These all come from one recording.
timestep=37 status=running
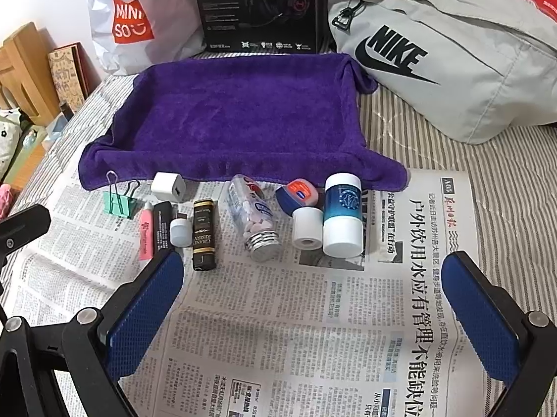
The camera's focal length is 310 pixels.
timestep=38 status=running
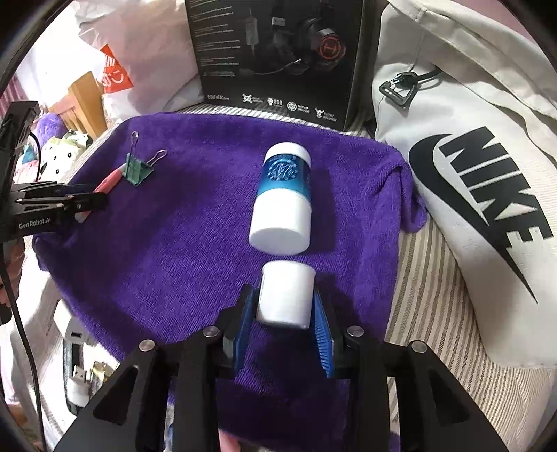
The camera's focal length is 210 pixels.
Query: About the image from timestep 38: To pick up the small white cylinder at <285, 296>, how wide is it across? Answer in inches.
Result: Measured across, the small white cylinder at <285, 296> comes to 1.1 inches.
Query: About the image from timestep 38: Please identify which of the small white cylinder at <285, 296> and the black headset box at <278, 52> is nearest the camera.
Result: Out of the small white cylinder at <285, 296> and the black headset box at <278, 52>, closest to the camera is the small white cylinder.
